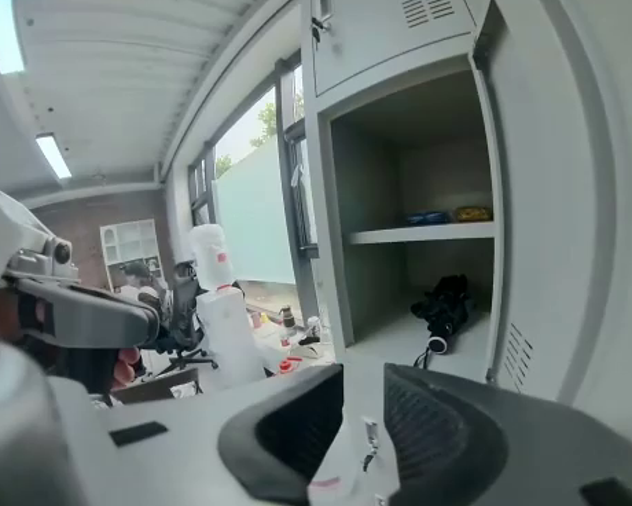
When the open door at (548, 191) and the spot at pixel (506, 184) are compared by camera distance, the farther is the spot at pixel (506, 184).
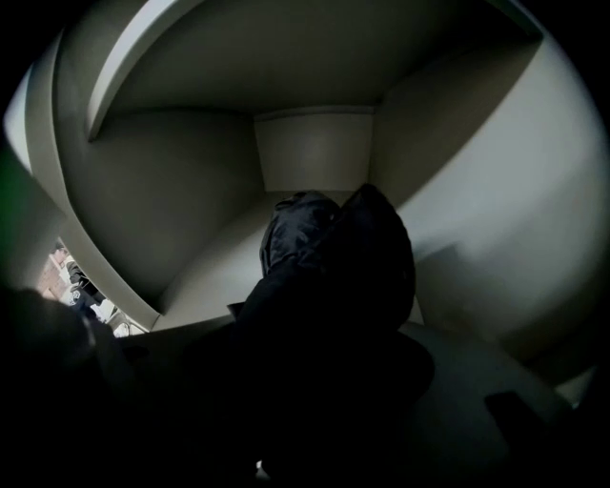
When the spot at pixel (254, 174) and the spot at pixel (426, 153) are compared by camera distance, the farther is the spot at pixel (254, 174).
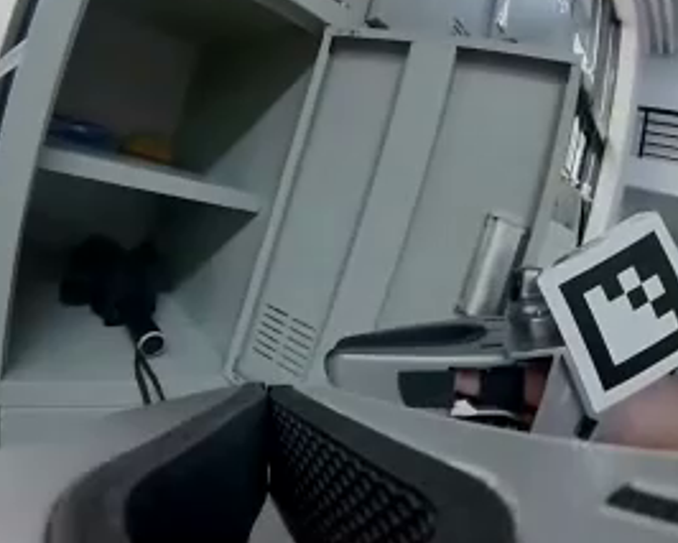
When the spot at pixel (434, 291) and the umbrella at (105, 294) are compared by camera distance, the farther is the umbrella at (105, 294).
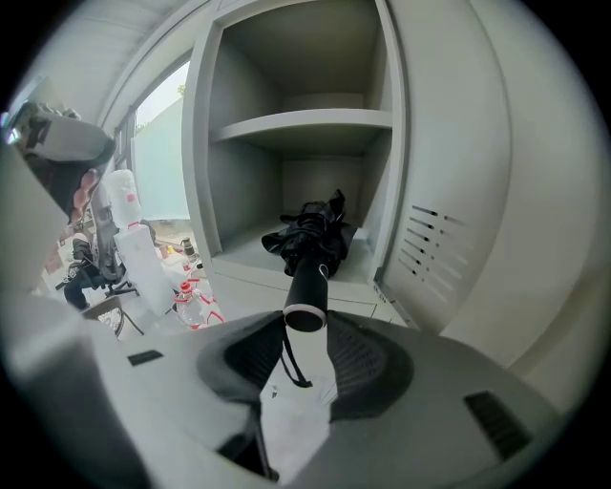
When the locker at (200, 172) and the spot at pixel (379, 199) are compared by camera distance, the farther is the spot at pixel (379, 199).
